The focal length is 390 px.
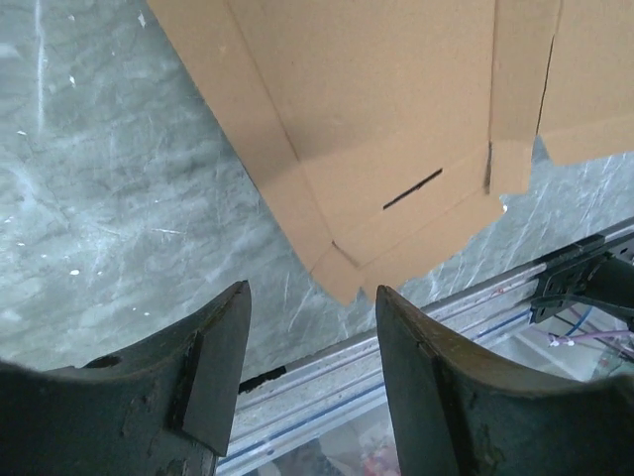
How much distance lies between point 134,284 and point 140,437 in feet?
0.519

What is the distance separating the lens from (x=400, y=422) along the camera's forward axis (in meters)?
0.108

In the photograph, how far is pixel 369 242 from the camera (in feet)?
0.884

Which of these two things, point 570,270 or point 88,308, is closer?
point 88,308

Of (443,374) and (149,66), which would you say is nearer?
(443,374)

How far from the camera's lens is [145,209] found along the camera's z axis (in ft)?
0.636

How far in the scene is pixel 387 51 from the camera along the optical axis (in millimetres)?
204

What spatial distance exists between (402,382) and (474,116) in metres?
0.204

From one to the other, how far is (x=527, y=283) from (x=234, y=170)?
1.159 feet

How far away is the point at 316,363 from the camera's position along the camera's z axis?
0.305m

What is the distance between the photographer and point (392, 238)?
27.9 centimetres

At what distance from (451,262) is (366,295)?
3.53 inches

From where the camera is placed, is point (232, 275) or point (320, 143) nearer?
point (320, 143)

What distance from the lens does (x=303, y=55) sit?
185 millimetres

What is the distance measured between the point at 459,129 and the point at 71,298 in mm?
247

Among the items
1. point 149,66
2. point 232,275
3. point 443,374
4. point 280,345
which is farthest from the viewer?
point 280,345

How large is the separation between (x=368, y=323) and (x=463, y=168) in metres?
0.141

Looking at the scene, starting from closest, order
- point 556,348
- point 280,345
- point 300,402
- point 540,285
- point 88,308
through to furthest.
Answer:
point 88,308, point 280,345, point 300,402, point 540,285, point 556,348

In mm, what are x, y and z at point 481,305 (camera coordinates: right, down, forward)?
(167, 66, 390)

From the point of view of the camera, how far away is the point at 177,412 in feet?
0.265

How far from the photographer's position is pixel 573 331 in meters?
0.533

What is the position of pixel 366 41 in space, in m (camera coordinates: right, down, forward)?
(0.025, -0.101, 0.196)

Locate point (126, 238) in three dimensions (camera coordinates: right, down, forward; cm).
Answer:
(-9.6, -0.1, 19.5)
